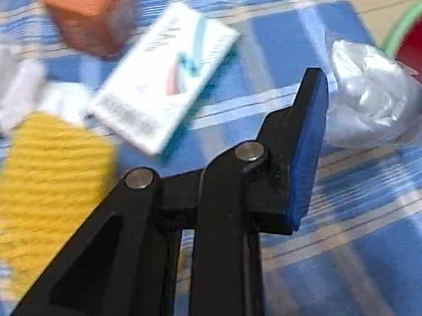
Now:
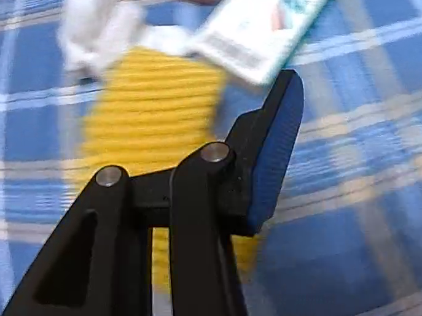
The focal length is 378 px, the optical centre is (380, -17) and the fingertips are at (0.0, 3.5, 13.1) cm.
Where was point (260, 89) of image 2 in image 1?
[157, 158]
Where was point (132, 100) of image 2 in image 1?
[33, 168]
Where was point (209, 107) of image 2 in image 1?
[101, 181]
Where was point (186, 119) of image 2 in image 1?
[80, 193]
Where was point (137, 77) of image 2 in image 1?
[36, 145]
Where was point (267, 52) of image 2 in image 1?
[161, 119]
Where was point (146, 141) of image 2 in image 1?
[45, 210]
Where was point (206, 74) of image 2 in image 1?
[98, 147]
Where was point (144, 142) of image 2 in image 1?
[44, 211]
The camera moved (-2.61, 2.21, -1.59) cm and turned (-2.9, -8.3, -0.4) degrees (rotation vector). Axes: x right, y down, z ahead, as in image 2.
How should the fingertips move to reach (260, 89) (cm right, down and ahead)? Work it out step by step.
Same point in image 1: (157, 158)
Lens distortion: too large to triangulate
Depth by eye ≈ 18.1 cm
Right of the camera ≈ -6.1 cm
Down from the camera ≈ 5.4 cm
Offset = (right, down, depth) - fingertips = (-6.1, 5.4, 18.1) - (0.0, 3.5, 13.1) = (-6.1, 1.9, 5.0) cm
Between the fingers? no
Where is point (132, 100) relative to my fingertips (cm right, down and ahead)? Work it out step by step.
Same point in image 1: (33, 168)
Lens distortion: too large to triangulate
Depth by eye ≈ 13.6 cm
Right of the camera ≈ -11.0 cm
Down from the camera ≈ 5.2 cm
Offset = (right, down, depth) - fingertips = (-11.0, 5.2, 13.6) - (0.0, 3.5, 13.1) = (-11.0, 1.7, 0.5) cm
Between the fingers? no
